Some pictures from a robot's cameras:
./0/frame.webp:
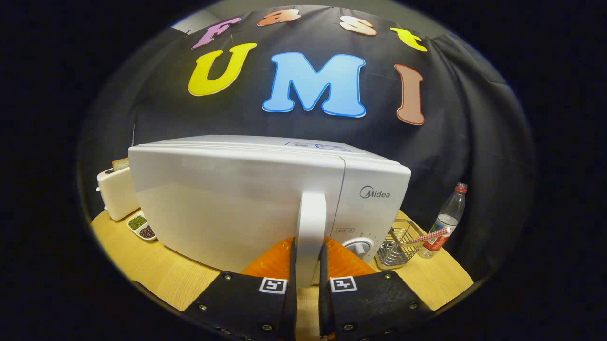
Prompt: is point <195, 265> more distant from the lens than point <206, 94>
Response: nope

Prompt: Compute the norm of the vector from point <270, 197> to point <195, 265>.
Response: 25.3 centimeters

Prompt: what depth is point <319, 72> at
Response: 42.6 centimeters

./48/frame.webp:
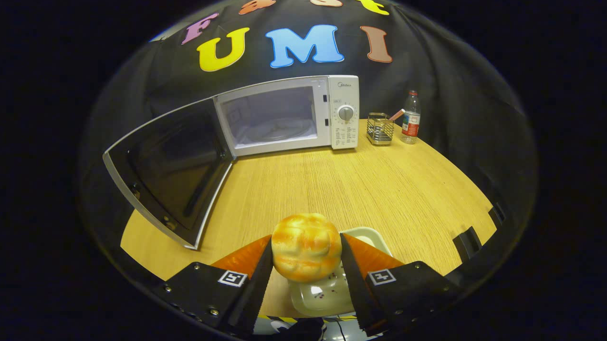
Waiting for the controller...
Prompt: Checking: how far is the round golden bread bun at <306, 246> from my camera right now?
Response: 10.3 centimeters

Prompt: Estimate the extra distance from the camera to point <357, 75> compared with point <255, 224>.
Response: 30.3 centimeters

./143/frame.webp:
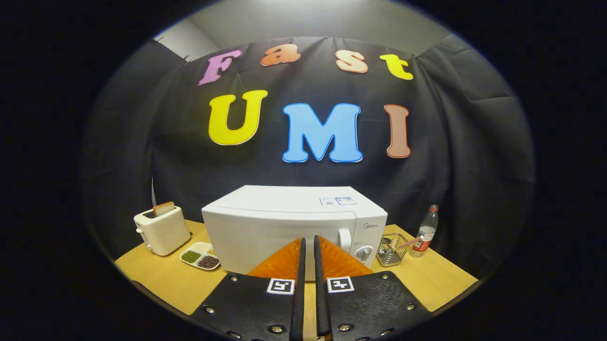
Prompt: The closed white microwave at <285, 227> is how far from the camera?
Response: 26.4 centimeters

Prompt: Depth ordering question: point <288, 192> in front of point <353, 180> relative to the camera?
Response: yep

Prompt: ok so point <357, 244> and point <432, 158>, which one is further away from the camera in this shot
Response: point <432, 158>

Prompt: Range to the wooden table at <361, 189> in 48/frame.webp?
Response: 30.3 centimeters

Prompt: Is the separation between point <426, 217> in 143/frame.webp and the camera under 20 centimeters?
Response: nope

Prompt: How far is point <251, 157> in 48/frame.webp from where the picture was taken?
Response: 48.0 centimeters

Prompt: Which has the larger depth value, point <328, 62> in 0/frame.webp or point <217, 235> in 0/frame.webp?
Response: point <328, 62> in 0/frame.webp

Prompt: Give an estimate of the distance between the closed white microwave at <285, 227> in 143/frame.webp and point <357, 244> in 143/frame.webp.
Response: 15.2 centimeters

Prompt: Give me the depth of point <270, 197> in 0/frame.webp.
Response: 12.0 centimeters

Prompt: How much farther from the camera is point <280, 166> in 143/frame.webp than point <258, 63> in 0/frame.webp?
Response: 22.3 centimeters

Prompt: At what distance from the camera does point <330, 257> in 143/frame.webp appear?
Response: 10.0 centimeters

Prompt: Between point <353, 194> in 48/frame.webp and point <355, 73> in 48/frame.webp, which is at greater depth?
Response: point <355, 73> in 48/frame.webp

